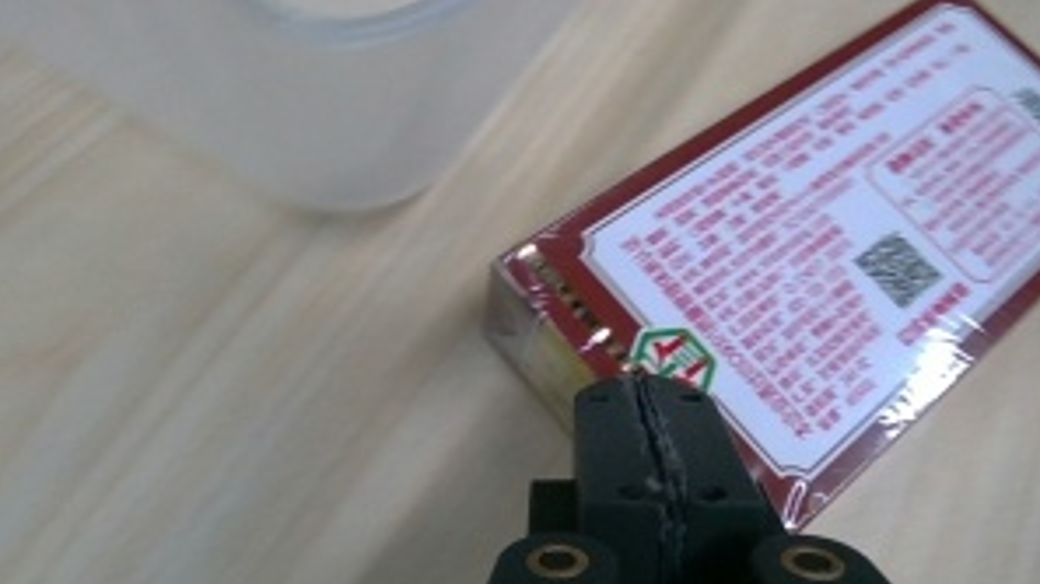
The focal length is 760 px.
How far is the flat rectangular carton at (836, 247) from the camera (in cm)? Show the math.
Real span ≈ 5.7 cm
Edge pixels: (715, 125), (961, 374)
Apparent span = √((961 - 715)² + (374 - 125)²) = 350 px
Depth = focal length · real span / apparent span = 760 · 5.7 / 350 = 12.4 cm
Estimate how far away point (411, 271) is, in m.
0.137
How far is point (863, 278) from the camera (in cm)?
12.3
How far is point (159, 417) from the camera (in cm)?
12.0
